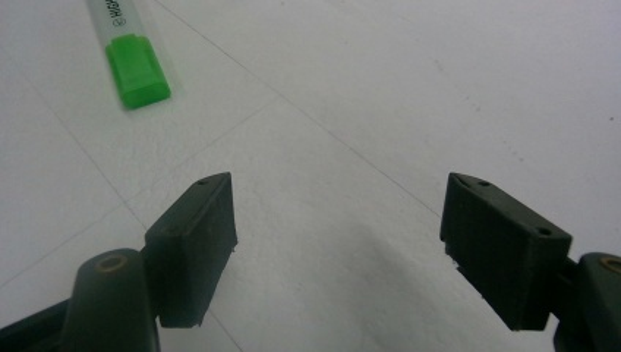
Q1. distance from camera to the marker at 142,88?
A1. The marker at 142,88 sits about 6.2 inches away.

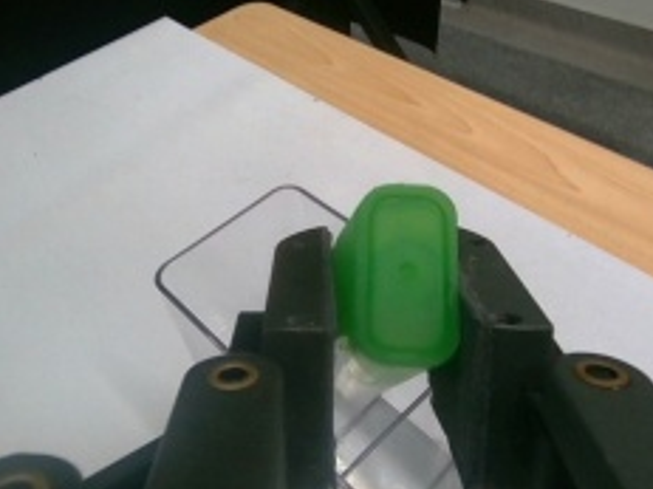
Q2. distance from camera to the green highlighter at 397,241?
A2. The green highlighter at 397,241 sits about 3.6 inches away.

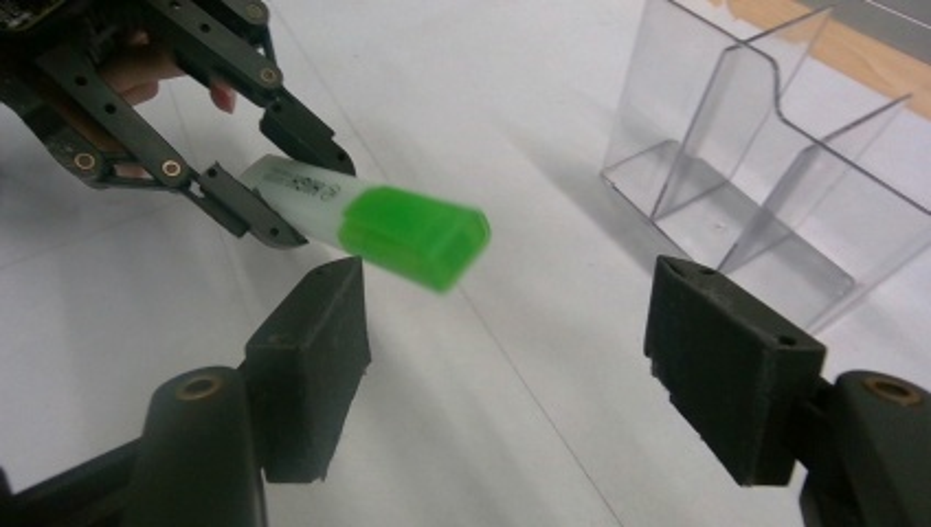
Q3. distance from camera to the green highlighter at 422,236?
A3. The green highlighter at 422,236 sits about 5.4 inches away.

